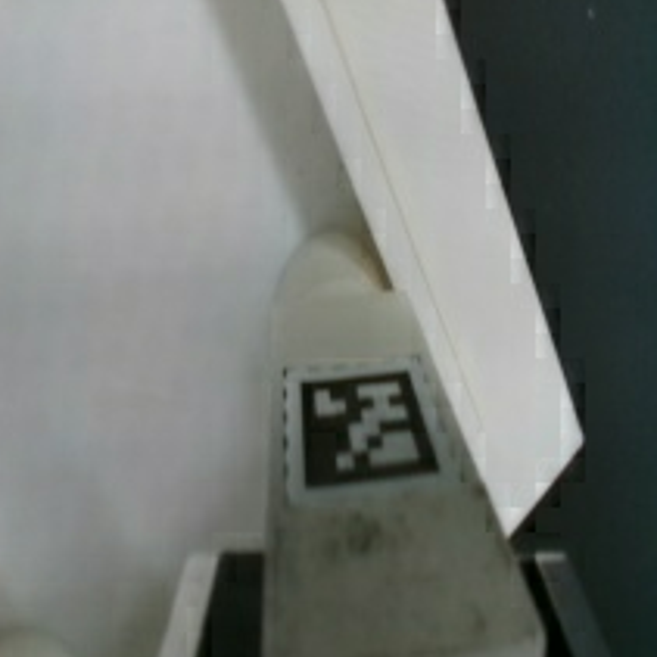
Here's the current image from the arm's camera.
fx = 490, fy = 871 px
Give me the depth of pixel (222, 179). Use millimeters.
135 mm

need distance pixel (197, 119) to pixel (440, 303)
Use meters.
0.069 m

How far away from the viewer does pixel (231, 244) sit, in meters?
0.138 m

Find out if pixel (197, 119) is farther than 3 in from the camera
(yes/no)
yes

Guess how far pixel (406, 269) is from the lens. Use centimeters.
11.5 cm

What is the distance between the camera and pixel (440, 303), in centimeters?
11.7 cm

